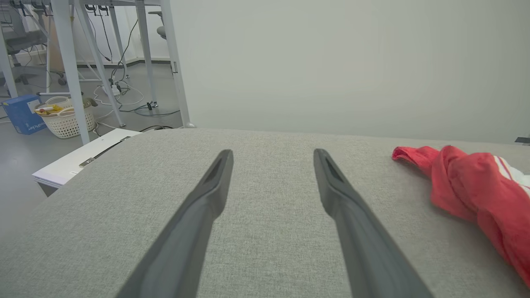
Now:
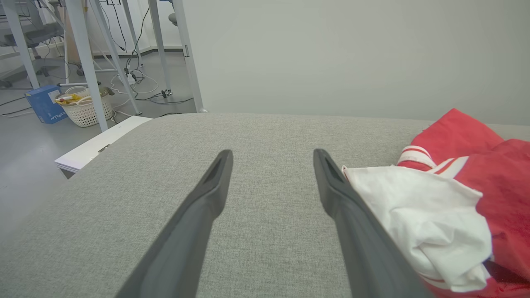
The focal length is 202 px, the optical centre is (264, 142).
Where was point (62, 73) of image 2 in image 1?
[42, 82]
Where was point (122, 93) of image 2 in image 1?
[106, 104]
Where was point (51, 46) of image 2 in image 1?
[32, 54]
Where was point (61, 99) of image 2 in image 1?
[41, 110]
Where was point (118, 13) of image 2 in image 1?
[105, 24]
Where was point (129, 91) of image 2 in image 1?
[113, 102]
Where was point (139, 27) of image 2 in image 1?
[126, 38]
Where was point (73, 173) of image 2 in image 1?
[54, 188]
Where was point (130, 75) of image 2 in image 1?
[114, 86]
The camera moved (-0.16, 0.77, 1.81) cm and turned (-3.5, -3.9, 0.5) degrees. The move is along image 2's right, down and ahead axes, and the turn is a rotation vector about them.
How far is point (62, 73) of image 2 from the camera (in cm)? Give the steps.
Match in image 1: (42, 82)
Lens distortion: too large to triangulate
Depth ≈ 195.2 cm
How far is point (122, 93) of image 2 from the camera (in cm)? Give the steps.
Match in image 1: (106, 104)
Lens distortion: small
Without the rotation = (106, 104) rotated by (3.5, 3.9, -0.5) degrees = (125, 95)
Parallax in x = 125 - 122 = 3 px, too small to triangulate
Depth ≈ 155.1 cm
